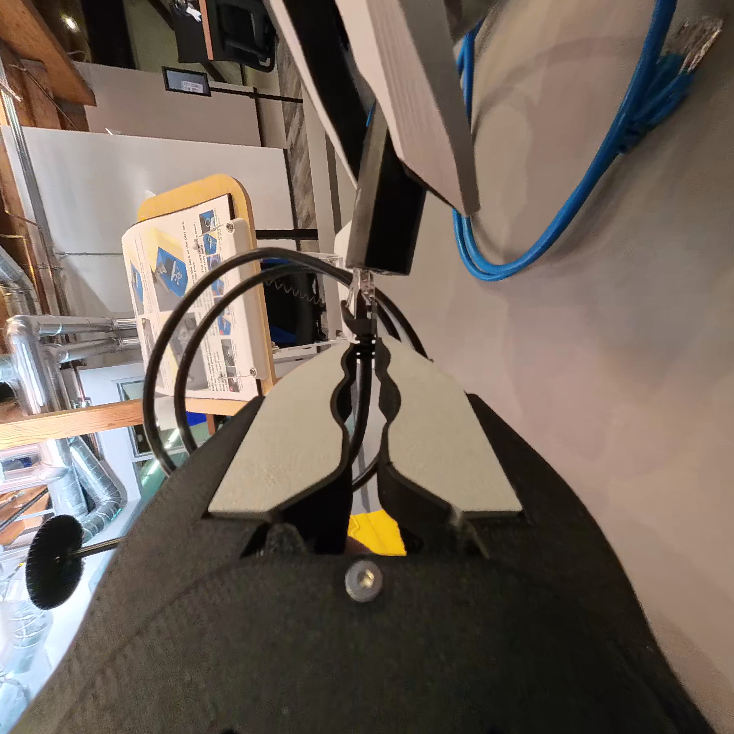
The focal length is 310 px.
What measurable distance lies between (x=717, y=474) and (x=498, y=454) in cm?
12.5

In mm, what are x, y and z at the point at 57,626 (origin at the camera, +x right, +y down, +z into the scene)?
(-2536, 2120, 2520)

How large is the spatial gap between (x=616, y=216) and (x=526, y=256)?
0.138ft

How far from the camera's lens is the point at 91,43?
4.73 meters

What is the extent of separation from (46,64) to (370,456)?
25.252 feet

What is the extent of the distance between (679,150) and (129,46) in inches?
310.52

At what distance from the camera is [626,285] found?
147 mm

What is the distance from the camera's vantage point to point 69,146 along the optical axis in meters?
3.55

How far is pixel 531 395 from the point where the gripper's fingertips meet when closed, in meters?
0.13

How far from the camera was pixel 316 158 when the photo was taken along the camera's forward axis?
2.025 feet

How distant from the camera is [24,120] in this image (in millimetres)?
3958

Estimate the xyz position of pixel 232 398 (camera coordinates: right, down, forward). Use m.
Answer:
(-0.211, 0.049, 0.481)

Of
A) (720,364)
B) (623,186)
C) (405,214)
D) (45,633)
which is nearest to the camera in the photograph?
(405,214)

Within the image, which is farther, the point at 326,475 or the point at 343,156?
the point at 343,156

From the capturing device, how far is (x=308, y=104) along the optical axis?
0.61m

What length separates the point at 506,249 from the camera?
0.689 ft

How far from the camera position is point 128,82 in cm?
482.7

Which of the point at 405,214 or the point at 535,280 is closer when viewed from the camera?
the point at 405,214

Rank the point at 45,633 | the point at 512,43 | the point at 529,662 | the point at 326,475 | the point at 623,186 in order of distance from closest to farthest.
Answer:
1. the point at 529,662
2. the point at 326,475
3. the point at 623,186
4. the point at 512,43
5. the point at 45,633

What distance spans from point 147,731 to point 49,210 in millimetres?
5410

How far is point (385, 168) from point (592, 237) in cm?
12.7

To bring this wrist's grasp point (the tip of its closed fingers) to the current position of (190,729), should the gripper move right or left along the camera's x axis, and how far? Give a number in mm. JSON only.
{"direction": "left", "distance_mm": 21}

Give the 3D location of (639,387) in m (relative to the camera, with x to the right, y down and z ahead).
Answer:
(0.131, 0.010, 0.148)

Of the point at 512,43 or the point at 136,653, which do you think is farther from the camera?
the point at 512,43

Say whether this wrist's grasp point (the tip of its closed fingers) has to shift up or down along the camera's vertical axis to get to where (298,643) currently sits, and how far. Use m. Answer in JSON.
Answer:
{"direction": "down", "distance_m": 0.049}

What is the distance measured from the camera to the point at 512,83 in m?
0.19

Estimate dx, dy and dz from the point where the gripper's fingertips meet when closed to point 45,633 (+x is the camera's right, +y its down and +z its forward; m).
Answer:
(-2.458, 2.044, 2.210)
